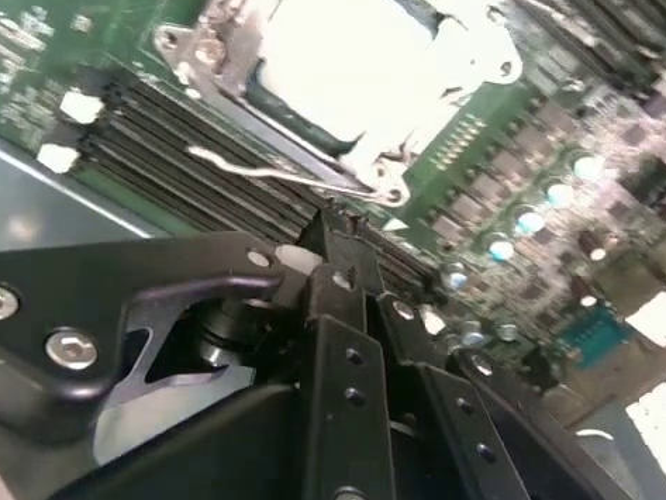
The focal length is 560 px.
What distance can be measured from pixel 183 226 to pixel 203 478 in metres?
0.16

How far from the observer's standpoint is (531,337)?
24.7cm

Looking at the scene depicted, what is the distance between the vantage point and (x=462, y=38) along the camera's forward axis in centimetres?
17.7

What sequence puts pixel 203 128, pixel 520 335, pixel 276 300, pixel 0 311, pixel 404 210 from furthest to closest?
1. pixel 520 335
2. pixel 404 210
3. pixel 203 128
4. pixel 276 300
5. pixel 0 311

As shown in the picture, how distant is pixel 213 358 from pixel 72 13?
0.13 meters

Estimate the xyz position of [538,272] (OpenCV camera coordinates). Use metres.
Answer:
(0.082, 0.009, 0.229)

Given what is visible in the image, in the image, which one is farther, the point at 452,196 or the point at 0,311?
the point at 452,196

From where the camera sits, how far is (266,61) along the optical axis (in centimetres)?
17.6

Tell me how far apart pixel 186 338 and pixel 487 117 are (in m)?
0.14

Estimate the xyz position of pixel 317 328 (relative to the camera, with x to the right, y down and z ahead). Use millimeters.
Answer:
(-3, 14, 96)

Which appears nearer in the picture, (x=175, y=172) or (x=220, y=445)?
(x=220, y=445)

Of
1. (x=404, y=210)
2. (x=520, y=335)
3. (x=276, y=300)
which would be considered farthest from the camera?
(x=520, y=335)

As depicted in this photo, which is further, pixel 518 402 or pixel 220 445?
pixel 518 402

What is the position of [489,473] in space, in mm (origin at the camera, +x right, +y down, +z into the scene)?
(22, 31, 78)

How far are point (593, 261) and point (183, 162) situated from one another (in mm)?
163

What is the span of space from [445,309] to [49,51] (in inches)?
6.51

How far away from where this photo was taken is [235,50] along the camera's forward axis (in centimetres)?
17.4

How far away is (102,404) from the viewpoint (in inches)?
2.64

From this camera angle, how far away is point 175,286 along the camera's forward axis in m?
0.09

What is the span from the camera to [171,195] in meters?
0.20

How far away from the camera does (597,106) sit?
0.20 meters

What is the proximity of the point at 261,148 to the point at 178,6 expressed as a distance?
0.05 metres

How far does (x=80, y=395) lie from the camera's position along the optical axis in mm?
63
